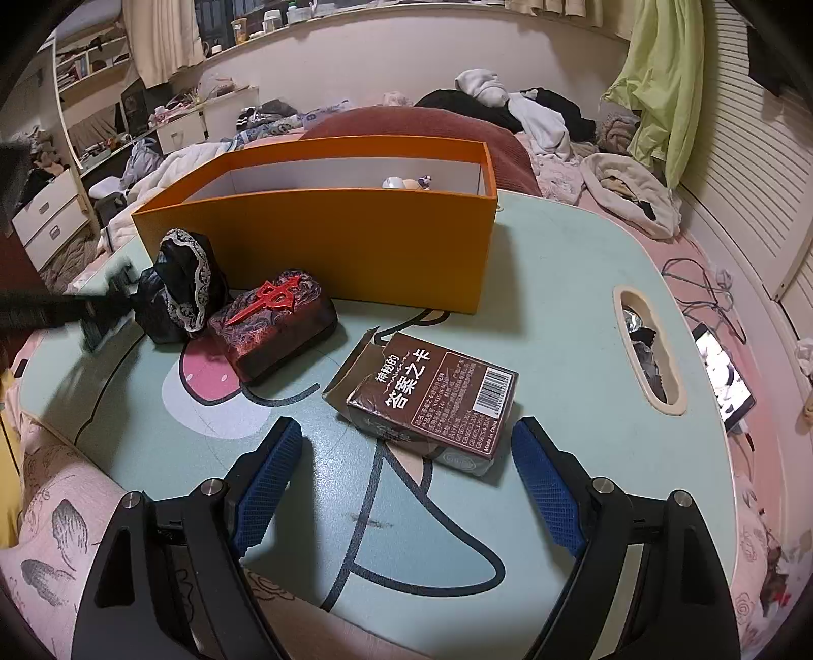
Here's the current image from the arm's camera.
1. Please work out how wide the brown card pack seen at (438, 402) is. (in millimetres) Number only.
42
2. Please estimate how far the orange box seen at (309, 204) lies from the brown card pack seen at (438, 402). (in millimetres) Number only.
103
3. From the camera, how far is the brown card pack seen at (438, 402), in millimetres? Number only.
108
